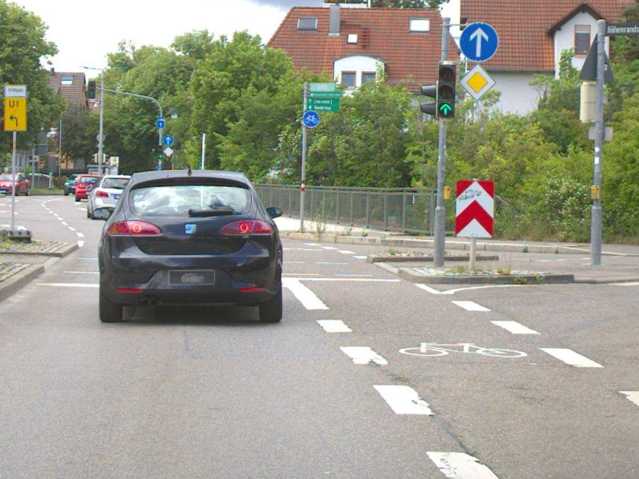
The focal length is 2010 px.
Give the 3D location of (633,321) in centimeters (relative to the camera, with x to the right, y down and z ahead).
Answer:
(312, 80, 2019)

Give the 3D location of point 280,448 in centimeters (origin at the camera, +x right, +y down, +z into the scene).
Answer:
(-21, 111, 1081)

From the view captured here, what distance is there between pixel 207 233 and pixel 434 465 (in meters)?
7.99

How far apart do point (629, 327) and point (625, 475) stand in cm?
970

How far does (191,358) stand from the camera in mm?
15264

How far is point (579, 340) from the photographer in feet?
58.4

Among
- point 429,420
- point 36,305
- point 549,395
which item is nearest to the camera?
point 429,420

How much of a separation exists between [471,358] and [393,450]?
5289 mm

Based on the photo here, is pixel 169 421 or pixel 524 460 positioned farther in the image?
pixel 169 421

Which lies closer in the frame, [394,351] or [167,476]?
[167,476]

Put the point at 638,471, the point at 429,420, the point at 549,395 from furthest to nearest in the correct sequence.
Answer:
the point at 549,395 → the point at 429,420 → the point at 638,471

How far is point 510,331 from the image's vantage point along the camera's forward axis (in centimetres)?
1840

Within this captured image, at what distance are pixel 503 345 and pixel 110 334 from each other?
351 cm

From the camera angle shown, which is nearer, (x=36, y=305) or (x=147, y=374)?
(x=147, y=374)

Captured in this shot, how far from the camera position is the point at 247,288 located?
17942 mm

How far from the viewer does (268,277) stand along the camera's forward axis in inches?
706

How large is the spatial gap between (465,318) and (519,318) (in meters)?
0.54

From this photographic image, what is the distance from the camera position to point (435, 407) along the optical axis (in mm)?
12455

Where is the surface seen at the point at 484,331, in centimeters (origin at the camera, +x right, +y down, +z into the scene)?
(148, 83, 1832)

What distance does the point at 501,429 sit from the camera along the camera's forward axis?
11515mm

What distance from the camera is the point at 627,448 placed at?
1091 cm

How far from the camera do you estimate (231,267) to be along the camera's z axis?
17.8m

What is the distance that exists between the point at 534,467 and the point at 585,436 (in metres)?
1.20
